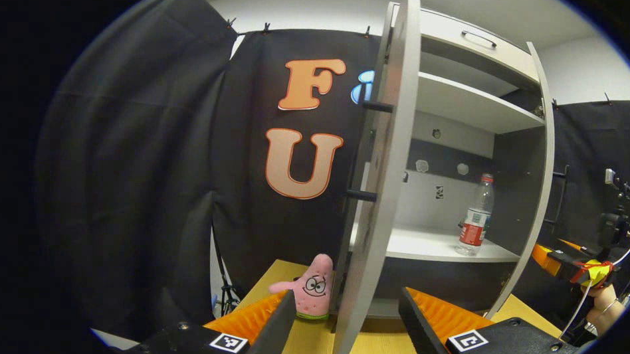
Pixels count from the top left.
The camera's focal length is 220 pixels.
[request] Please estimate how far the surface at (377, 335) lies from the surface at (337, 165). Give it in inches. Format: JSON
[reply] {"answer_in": 27.6}
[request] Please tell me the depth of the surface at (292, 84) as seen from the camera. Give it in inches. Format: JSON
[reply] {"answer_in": 34.7}
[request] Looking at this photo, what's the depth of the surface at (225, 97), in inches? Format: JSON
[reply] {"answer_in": 35.3}
